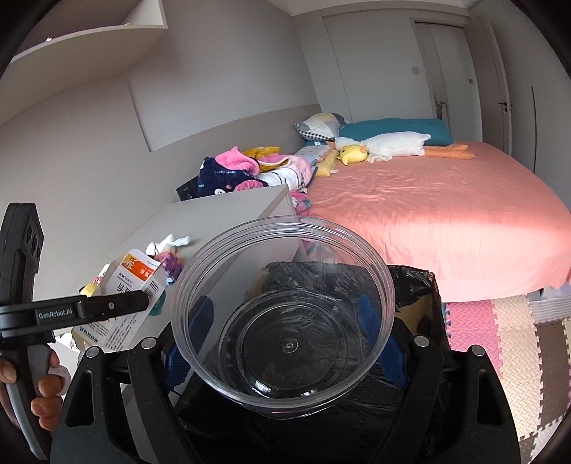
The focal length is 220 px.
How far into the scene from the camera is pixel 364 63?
2.008 meters

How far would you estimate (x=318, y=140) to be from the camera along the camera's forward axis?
6.019 feet

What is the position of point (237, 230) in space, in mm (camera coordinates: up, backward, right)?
(5, -128, -29)

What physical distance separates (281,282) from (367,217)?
0.806 m

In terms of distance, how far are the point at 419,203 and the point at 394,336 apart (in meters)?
0.951

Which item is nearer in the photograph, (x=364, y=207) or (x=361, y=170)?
(x=364, y=207)

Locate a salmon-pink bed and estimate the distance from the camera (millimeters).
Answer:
(428,211), 770 millimeters

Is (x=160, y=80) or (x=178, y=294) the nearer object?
(x=178, y=294)

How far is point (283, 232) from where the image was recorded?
0.131m

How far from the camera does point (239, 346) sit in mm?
121

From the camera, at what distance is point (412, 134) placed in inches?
50.81

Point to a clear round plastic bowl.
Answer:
(284, 314)

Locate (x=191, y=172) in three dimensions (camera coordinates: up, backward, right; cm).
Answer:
(28.8, -84.2, -40.6)

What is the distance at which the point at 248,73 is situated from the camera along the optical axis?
1160 mm

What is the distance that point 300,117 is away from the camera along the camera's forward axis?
1.931 meters

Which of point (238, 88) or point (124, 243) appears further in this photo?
point (238, 88)

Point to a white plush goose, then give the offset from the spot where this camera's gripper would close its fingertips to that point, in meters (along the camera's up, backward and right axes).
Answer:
[393, 143], offset (0.739, -1.216, 0.775)

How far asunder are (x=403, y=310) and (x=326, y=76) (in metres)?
3.038

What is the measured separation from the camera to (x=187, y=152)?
0.810m

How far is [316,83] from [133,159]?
2736 millimetres
